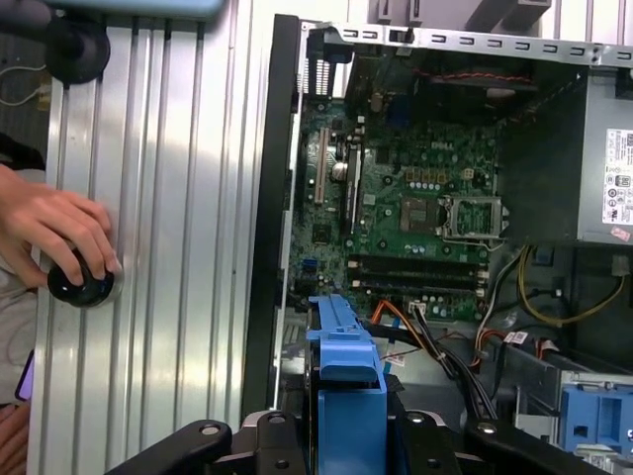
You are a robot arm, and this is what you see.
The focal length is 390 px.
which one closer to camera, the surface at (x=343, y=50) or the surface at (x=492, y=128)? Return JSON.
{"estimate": "surface at (x=343, y=50)"}
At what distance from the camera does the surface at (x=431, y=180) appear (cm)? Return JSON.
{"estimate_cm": 45.5}
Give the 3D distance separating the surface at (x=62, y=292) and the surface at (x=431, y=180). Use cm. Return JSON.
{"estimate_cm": 42.5}
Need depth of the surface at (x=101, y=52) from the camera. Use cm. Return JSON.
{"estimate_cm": 47.1}
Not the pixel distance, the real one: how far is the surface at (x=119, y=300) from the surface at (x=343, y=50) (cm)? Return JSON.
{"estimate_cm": 37.8}
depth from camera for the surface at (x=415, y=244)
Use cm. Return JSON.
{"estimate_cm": 45.4}
